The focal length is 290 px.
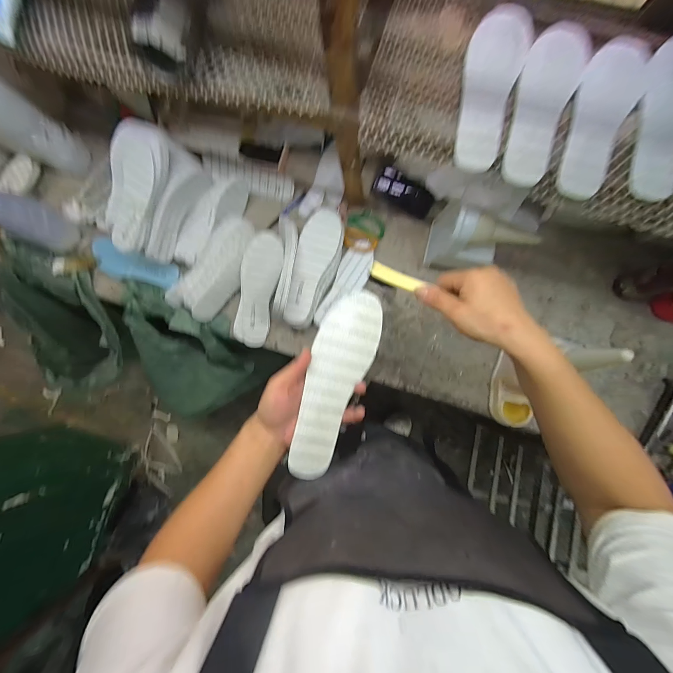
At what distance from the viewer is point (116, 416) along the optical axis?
144.6 centimetres

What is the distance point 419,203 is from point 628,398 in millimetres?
659

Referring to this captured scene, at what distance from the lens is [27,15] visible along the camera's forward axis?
17.42 inches

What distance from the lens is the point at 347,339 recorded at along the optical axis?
37.2cm

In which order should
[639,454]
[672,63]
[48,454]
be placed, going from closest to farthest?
[639,454] → [672,63] → [48,454]

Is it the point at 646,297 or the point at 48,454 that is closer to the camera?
the point at 646,297

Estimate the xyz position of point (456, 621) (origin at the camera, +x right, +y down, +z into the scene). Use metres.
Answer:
(0.081, 0.193, 0.196)

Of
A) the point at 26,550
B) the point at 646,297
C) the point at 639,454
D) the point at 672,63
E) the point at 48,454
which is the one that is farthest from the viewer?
the point at 48,454

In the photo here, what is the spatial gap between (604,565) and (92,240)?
1.081 meters

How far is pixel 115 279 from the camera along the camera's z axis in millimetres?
765

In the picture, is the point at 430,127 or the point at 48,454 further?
the point at 48,454

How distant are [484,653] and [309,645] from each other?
0.108 metres

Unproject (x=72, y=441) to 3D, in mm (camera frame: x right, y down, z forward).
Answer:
(-1088, 432, 1193)

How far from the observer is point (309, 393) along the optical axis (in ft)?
1.202

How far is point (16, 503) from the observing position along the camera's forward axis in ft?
2.865

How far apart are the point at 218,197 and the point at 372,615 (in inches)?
29.75

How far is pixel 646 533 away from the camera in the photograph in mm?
252

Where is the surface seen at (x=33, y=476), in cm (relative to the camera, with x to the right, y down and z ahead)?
(-104.3, 48.2, 99.6)

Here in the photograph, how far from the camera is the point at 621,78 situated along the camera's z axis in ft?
1.328

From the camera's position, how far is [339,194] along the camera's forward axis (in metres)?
0.720

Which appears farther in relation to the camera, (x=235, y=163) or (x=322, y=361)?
(x=235, y=163)

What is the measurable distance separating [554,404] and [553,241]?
25.02 inches

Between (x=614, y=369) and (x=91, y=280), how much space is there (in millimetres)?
1288
